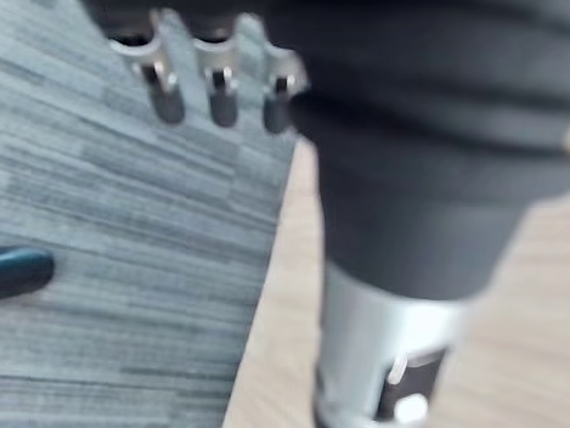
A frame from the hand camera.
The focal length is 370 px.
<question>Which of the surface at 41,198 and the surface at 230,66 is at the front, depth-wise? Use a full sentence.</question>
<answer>Between the surface at 230,66 and the surface at 41,198, the nearer to the camera turns out to be the surface at 230,66.</answer>
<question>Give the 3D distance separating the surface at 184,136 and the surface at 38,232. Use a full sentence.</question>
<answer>Measured point to point, the surface at 184,136 and the surface at 38,232 are 26.6 cm apart.</answer>
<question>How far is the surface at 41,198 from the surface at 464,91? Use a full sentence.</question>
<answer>The distance separating the surface at 41,198 and the surface at 464,91 is roughly 60.2 cm.</answer>
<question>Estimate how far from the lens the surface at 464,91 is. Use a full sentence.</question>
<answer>The camera depth at the surface at 464,91 is 3.8 cm.</answer>
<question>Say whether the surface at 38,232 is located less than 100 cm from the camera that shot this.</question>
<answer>yes</answer>
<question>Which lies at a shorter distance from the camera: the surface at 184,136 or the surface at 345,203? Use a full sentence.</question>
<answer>Of the surface at 184,136 and the surface at 345,203, the one in front from the camera's view is the surface at 345,203.</answer>
